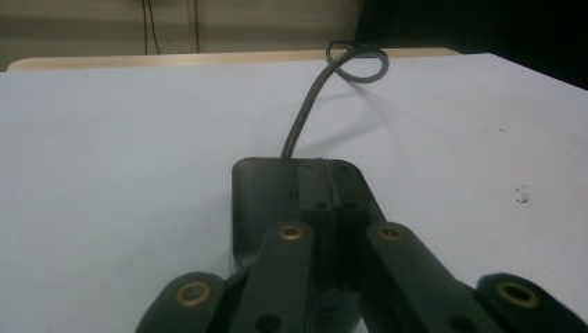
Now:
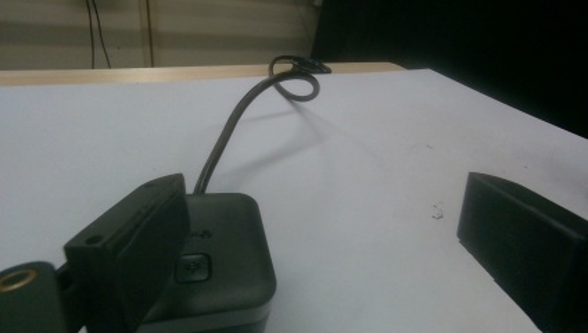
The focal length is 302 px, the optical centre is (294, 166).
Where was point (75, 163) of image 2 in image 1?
[159, 136]
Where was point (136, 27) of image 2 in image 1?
[184, 20]
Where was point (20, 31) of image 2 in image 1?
[83, 27]
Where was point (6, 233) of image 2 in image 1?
[111, 195]
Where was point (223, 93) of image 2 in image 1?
[285, 75]
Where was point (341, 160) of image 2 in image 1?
[411, 140]
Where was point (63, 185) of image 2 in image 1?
[151, 155]
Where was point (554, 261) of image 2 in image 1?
on the gripper
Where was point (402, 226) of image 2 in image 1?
[485, 208]
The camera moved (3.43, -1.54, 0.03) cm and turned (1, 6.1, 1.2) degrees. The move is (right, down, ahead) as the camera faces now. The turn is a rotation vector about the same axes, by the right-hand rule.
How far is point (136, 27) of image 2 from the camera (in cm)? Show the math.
Match in image 1: (184, 20)
Lens distortion: small
Without the rotation = (184, 20) rotated by (-1, -6.1, -1.2) degrees = (144, 23)
Parallax in x = 144 - 136 = 8 px, too small to triangulate
Depth ≈ 123.9 cm
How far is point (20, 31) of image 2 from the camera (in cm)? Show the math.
Match in image 1: (83, 27)
Lens distortion: small
Without the rotation = (83, 27) rotated by (-1, -6.1, -1.2) degrees = (30, 27)
Parallax in x = 30 - 20 = 10 px
Pixels from centre = 30 - 294 = -264 px
Depth = (focal length · move right - pixels from centre · move ahead) / parallax = (302 · 3.43 - (-264) · 0.03) / 10 = (1035.86 - (-7.92)) / 10 = 1043.78 / 10 = 104.4 cm
